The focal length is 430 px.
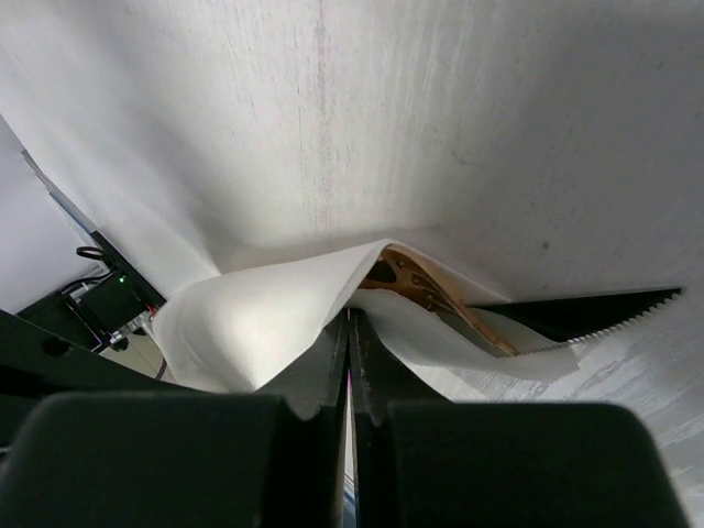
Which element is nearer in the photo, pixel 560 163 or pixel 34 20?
pixel 560 163

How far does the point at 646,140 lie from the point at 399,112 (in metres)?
0.046

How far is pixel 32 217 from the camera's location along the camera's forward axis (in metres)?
0.730

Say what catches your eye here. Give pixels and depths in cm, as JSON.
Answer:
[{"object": "copper utensil", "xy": [428, 290], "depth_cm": 11.7}]

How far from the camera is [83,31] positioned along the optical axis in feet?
0.608

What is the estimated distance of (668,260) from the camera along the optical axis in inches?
2.73

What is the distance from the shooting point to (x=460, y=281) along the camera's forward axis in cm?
10.6

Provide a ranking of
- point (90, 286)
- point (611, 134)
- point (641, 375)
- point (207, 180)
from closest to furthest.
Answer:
point (611, 134), point (641, 375), point (207, 180), point (90, 286)

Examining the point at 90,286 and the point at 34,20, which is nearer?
the point at 34,20

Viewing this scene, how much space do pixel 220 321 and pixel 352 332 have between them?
8.8 centimetres

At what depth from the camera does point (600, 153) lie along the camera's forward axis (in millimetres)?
67

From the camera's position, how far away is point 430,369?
0.147 metres

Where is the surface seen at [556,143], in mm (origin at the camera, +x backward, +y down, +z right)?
(-70, -20, 34)

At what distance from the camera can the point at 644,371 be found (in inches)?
3.42

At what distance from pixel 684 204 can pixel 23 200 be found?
884 mm

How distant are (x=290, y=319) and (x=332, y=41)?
0.090 meters

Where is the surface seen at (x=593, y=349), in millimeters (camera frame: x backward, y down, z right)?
(-92, 18, 52)

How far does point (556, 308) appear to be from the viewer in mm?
91
